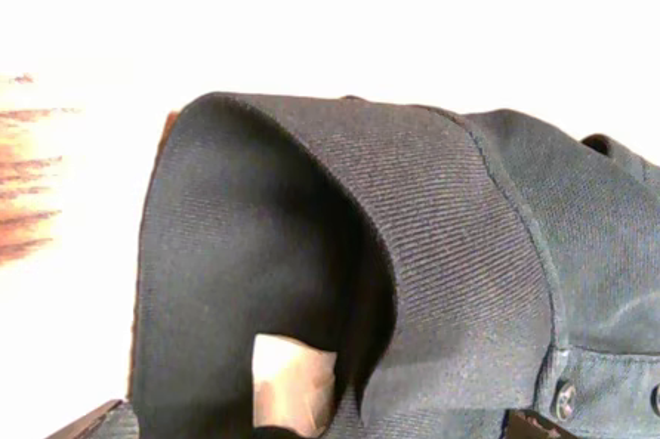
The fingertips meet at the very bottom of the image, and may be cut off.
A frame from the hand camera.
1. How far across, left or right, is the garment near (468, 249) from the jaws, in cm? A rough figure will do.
right by 3 cm
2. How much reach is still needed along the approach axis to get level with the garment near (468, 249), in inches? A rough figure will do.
1 in
